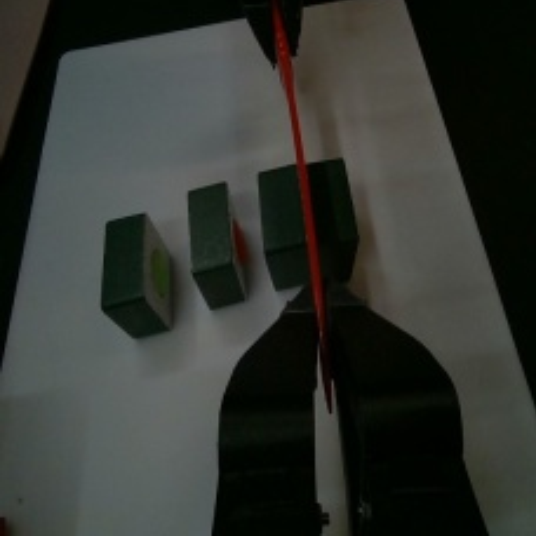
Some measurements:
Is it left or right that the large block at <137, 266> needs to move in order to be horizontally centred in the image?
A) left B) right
B) right
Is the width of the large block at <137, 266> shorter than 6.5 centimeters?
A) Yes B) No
A) Yes
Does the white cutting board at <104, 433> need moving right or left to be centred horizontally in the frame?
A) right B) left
A) right
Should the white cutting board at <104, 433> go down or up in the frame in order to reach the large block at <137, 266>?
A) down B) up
B) up
